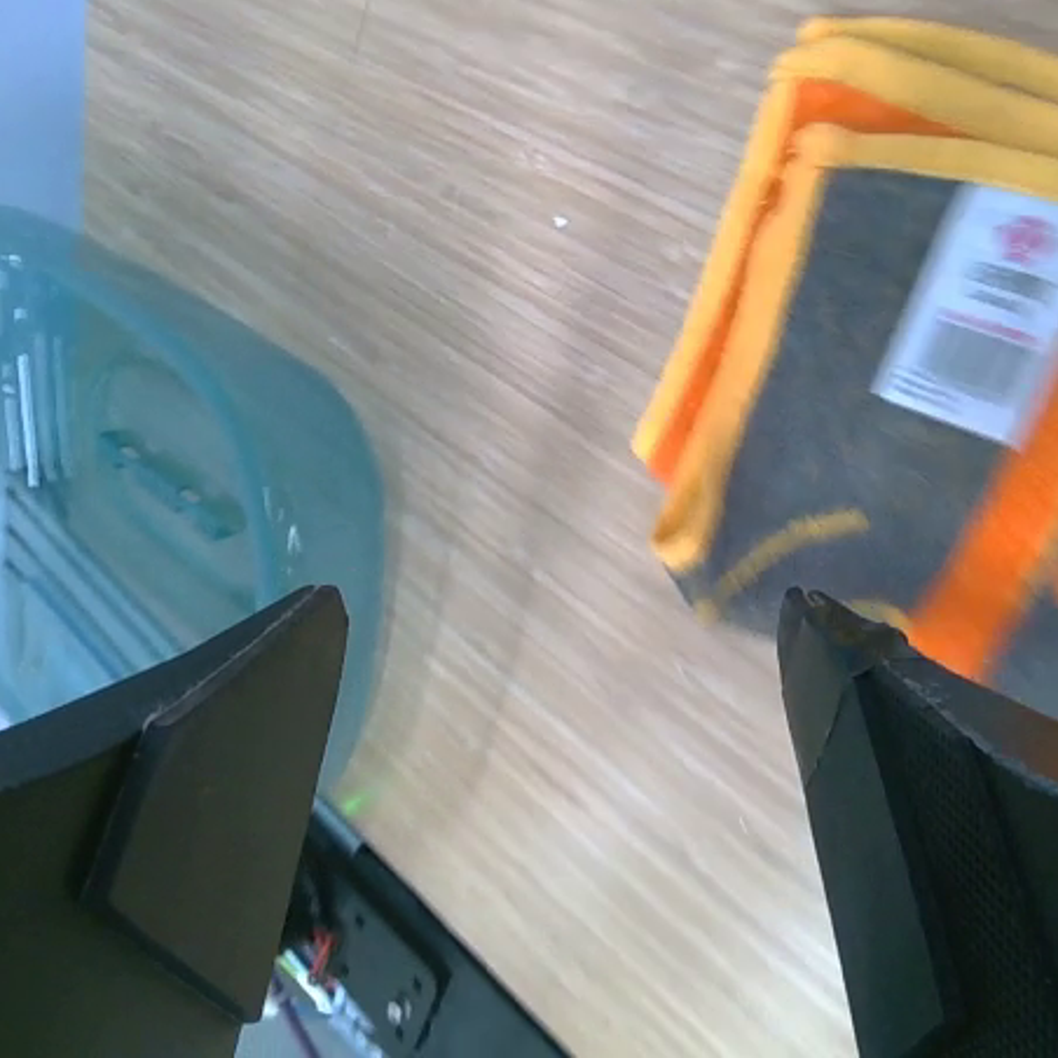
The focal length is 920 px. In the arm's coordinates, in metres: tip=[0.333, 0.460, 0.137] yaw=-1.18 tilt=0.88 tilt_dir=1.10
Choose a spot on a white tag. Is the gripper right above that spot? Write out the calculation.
White tag: pixel (1017, 268)
Going straight down, the gripper lands at: (814, 492)
Error right in the image ≈ 0.042 m
Error up in the image ≈ 0.054 m
Image right, in the arm's axes = (cos(yaw), sin(yaw)) = (cos(-1.18), sin(-1.18)) = (0.381, -0.925)
Image up, in the arm's axes = (-sin(yaw), cos(yaw)) = (0.925, 0.381)
Move = error right × image right + error up × image up = 0.042 × (0.381, -0.925) + 0.054 × (0.925, 0.381) = (0.066, -0.018) m
New position = tip + move = (0.333, 0.460) + (0.066, -0.018) = (0.399, 0.442) m
Distance to move = √(0.066² + (-0.018)²) = 0.068 m
Lined up (within 0.02 m)? 0.068 ≥ 0.02, so no
